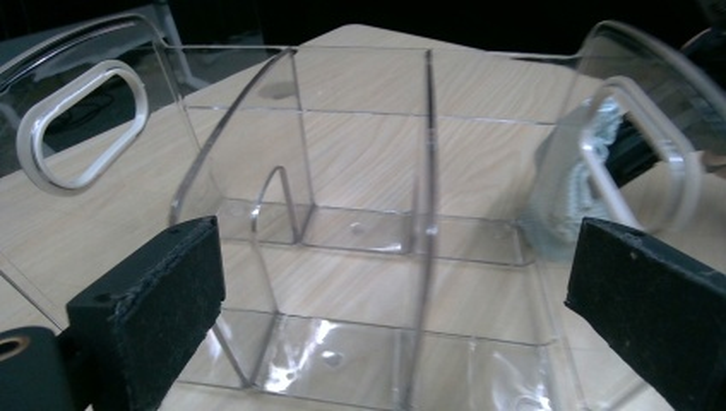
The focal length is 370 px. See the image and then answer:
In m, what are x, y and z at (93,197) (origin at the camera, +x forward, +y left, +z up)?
(0.316, 0.232, 0.007)

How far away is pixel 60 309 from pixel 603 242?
297mm

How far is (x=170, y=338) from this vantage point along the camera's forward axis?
0.225 feet

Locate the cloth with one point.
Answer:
[576,196]

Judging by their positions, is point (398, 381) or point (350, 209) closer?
point (398, 381)

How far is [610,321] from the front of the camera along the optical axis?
0.264ft

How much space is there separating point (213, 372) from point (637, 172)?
0.26 metres

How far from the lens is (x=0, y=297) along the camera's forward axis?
0.802 ft

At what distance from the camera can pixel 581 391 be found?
0.19 meters

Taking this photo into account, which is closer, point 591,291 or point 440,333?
point 591,291

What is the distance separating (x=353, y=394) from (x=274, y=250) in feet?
0.38

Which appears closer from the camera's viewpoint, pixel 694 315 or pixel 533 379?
pixel 694 315

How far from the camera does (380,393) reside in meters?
0.19

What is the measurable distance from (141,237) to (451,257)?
0.23 metres

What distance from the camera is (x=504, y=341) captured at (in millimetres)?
212

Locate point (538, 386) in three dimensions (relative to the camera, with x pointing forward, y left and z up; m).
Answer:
(0.193, -0.092, -0.094)

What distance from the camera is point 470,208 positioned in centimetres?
29.3

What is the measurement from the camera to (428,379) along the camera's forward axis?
19.8cm
